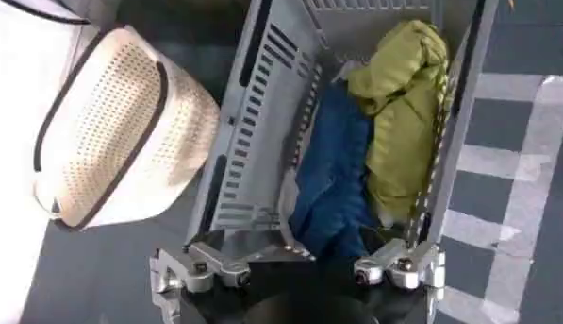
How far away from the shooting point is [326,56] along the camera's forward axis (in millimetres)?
692

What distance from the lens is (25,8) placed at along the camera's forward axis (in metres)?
0.689

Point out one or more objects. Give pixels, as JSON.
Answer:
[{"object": "blue garment", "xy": [328, 174]}, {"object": "cream woven basket", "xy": [110, 126]}, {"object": "yellow-green garment", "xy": [403, 107]}]

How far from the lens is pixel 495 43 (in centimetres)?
61.4

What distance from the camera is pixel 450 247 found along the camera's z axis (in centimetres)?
58.6

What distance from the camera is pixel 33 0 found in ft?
2.250
